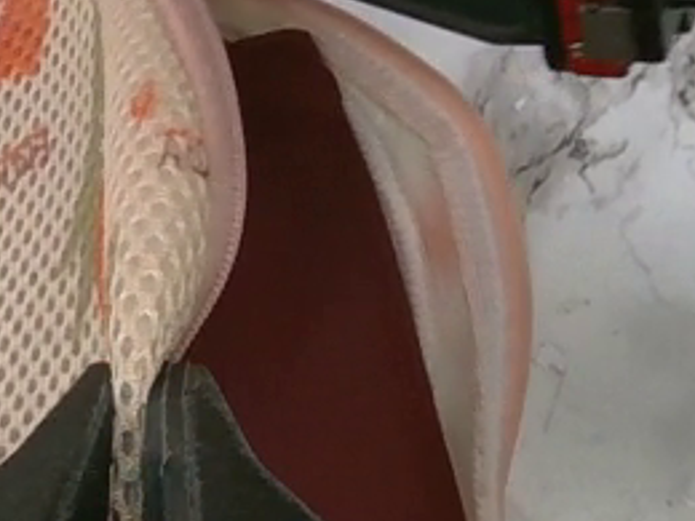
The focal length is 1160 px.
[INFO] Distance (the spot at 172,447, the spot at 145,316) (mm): 33
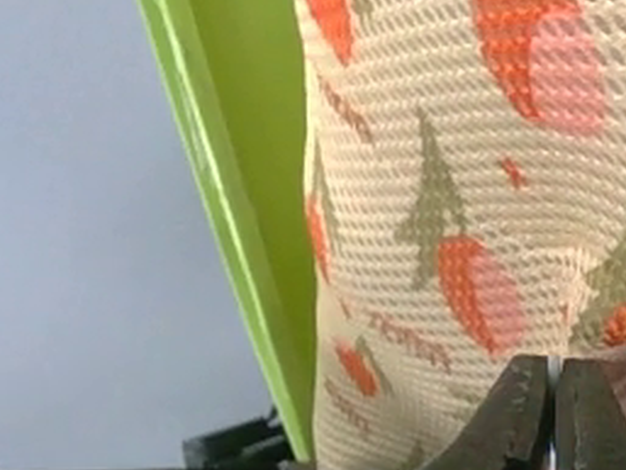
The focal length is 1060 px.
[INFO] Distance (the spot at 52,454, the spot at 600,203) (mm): 757
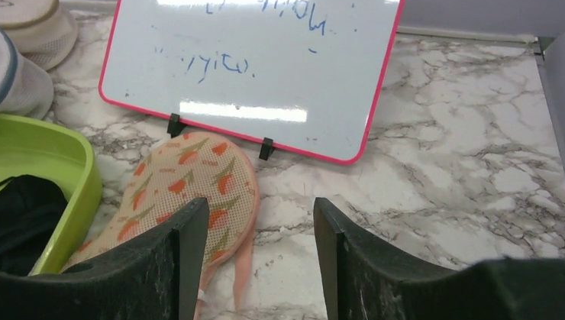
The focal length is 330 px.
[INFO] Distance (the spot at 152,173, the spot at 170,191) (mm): 48
